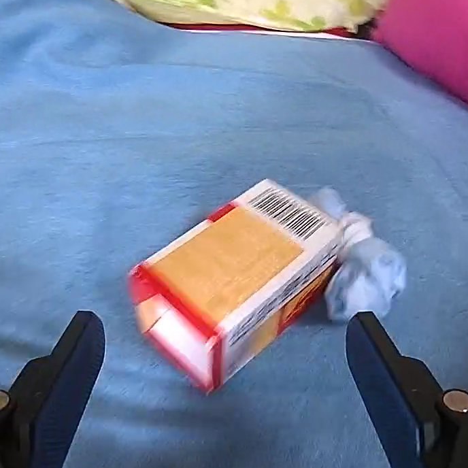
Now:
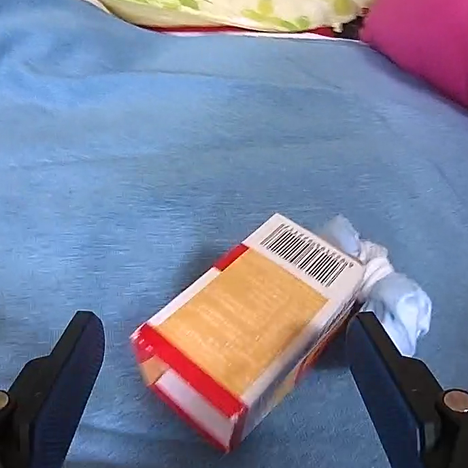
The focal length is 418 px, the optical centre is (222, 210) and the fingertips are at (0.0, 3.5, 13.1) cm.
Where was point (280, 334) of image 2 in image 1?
[260, 275]
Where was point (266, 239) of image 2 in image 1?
[253, 199]
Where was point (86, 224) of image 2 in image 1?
[100, 191]
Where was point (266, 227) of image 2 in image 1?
[254, 190]
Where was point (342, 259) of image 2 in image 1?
[321, 218]
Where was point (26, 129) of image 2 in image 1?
[49, 111]
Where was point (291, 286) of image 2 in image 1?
[272, 237]
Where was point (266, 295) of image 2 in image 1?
[250, 243]
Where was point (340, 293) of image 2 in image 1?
[316, 245]
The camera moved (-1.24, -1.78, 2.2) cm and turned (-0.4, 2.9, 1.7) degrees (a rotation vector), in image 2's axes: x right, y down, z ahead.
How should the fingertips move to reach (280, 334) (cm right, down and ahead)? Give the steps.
Same point in image 1: (260, 275)
Lens distortion: small
With the camera's turn undone = (260, 275) rotated by (0.4, -2.9, -1.7) degrees = (241, 271)
Disparity in y = 271 - 334 = -63 px
Pixels from centre = 271 - 210 = 61 px
Depth = (focal length * move down - pixels from centre * move ahead) / disparity = (418 * (-1.78) - 61 * 2.2) / (-63) = (-744.04 - 134.2) / (-63) = -878.24 / (-63) = 13.9 cm
Right of the camera ≈ 2.0 cm
Down from the camera ≈ 4.3 cm
Offset = (right, down, depth) - fingertips = (2.0, 4.3, 13.9) - (0.0, 3.5, 13.1) = (2.0, 0.8, 0.8) cm
Would the fingertips close on that exact spot? maybe
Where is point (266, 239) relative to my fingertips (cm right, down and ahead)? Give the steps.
Same point in image 1: (253, 199)
Lens distortion: small
With the camera's turn undone = (253, 199) rotated by (0.4, -2.9, -1.7) degrees = (231, 196)
Disparity in y = 196 - 239 = -43 px
Pixels from centre = 196 - 210 = -14 px
Depth = (focal length * move down - pixels from centre * move ahead) / disparity = (418 * (-1.78) - (-14) * 2.2) / (-43) = (-744.04 - (-30.8)) / (-43) = -713.24 / (-43) = 16.6 cm
Right of the camera = (x - centre x) * depth / focal length = (266 - 222) * 16.6 / 418 = 1.7 cm
Down from the camera = (y - centre y) * depth / focal length = (239 - 210) * 16.6 / 418 = 1.2 cm
Offset = (right, down, depth) - fingertips = (1.7, 1.2, 16.6) - (0.0, 3.5, 13.1) = (1.7, -2.3, 3.5) cm
Would the fingertips close on that exact spot? no
